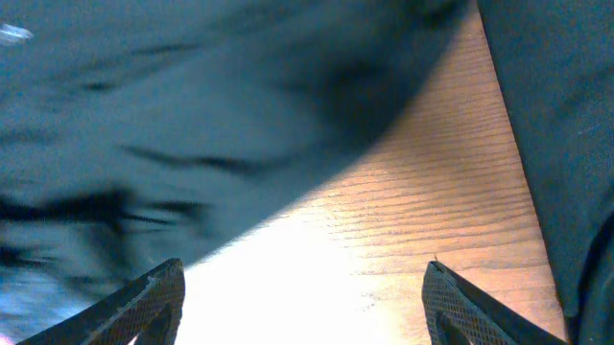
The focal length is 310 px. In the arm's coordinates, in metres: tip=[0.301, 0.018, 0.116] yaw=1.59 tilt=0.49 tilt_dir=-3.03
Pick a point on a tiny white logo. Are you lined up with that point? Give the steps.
Tiny white logo: at (15, 34)
Where the gripper would land: (313, 230)
Error right in the picture: about -0.228 m
Error up in the picture: about 0.144 m
Picture right, in the arm's axes = (cos(yaw), sin(yaw)) = (cos(1.59), sin(1.59)) = (-0.019, 1.000)
Picture up, in the arm's axes = (-sin(yaw), cos(yaw)) = (-1.000, -0.019)
Move = error right * picture right + error up * picture up = -0.228 * (-0.019, 1.000) + 0.144 * (-1.000, -0.019) = (-0.140, -0.231) m
New position = tip + move = (0.301, 0.018) + (-0.140, -0.231) = (0.161, -0.213) m
Length of the move = sqrt((-0.140)^2 + (-0.231)^2) = 0.270 m
Lined up (within 0.02 m)? 0.270 >= 0.02, so no
